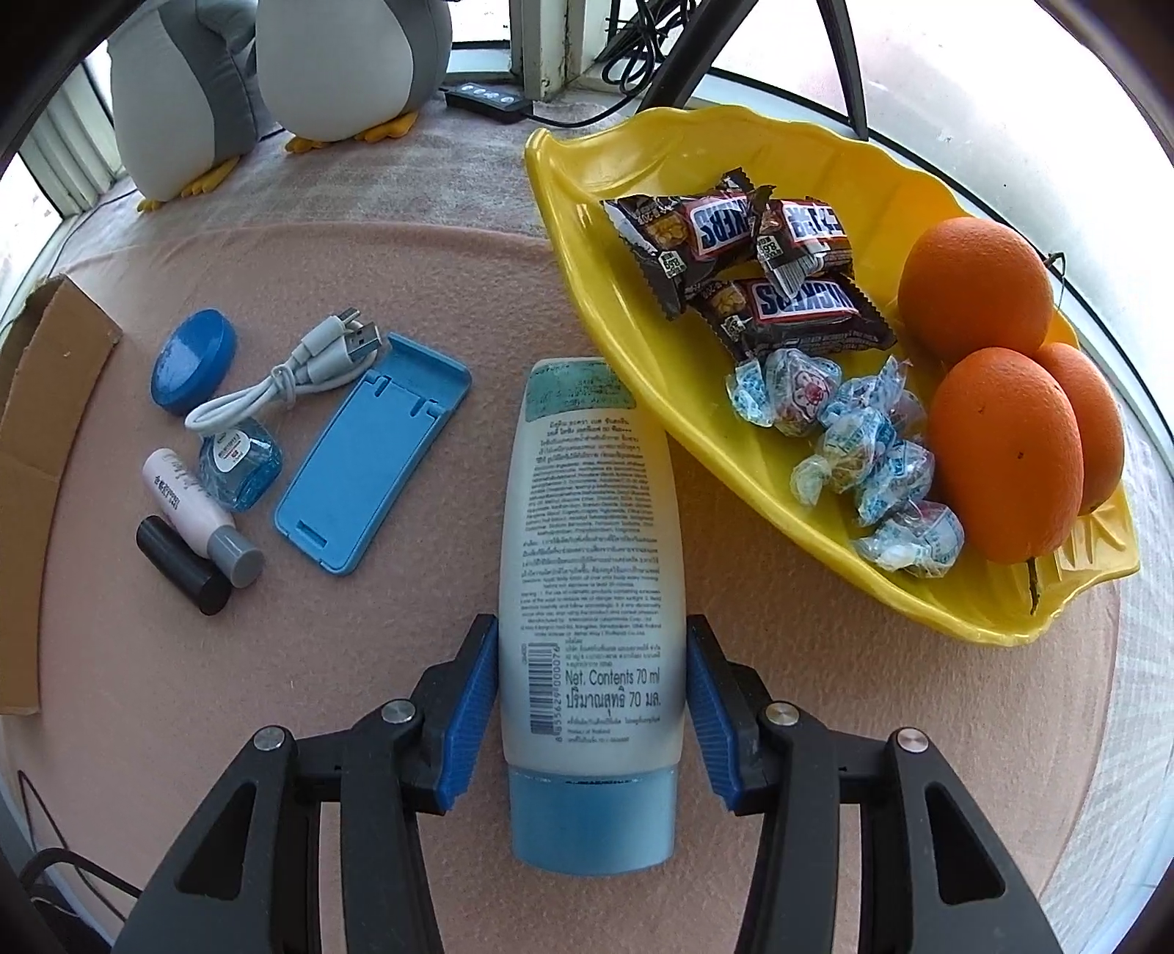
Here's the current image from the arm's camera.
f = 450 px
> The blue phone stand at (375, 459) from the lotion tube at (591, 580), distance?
approx. 3.2 inches
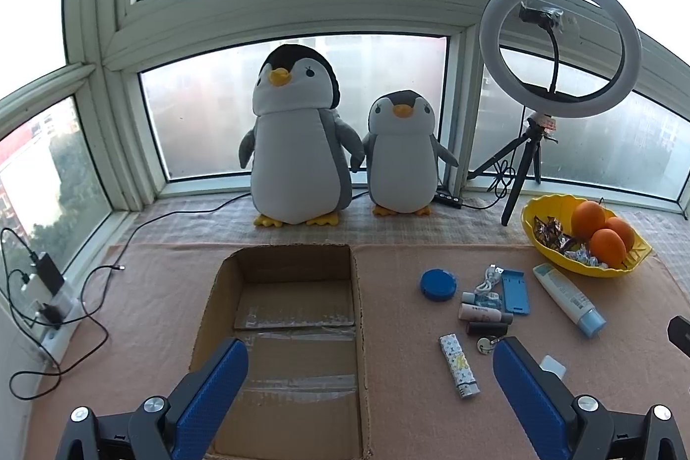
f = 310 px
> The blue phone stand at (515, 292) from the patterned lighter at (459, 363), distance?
approx. 6.0 inches
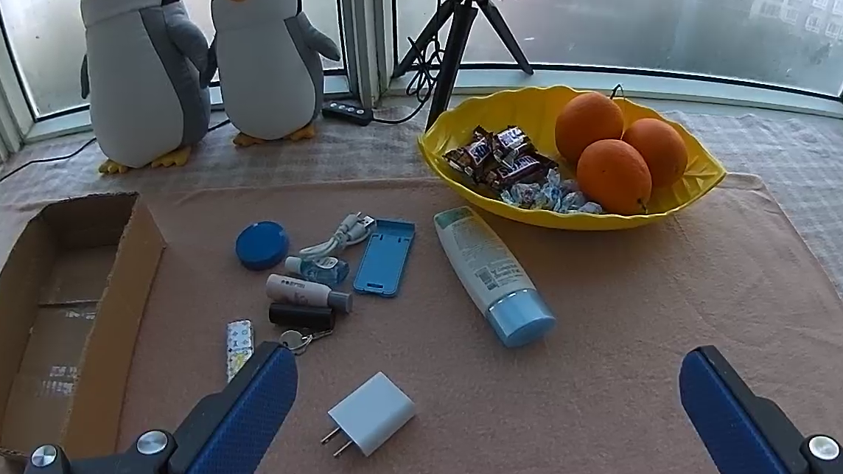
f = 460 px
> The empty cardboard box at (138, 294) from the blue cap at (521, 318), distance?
approx. 12.7 inches
